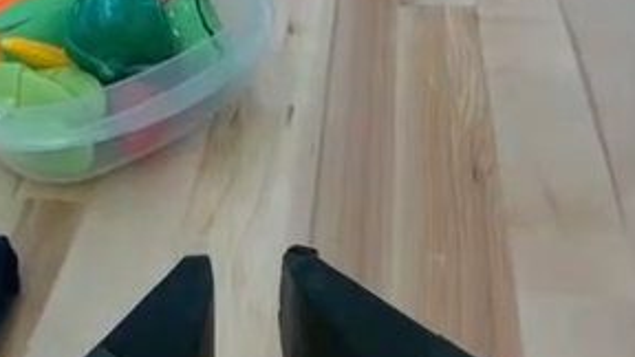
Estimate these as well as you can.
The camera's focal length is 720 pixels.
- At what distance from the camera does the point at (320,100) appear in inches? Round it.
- 14 inches
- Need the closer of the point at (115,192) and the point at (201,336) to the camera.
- The point at (201,336)
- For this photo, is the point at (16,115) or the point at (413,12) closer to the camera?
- The point at (16,115)
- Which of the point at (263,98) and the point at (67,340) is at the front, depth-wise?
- The point at (67,340)
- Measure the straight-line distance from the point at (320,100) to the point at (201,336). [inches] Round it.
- 12 inches
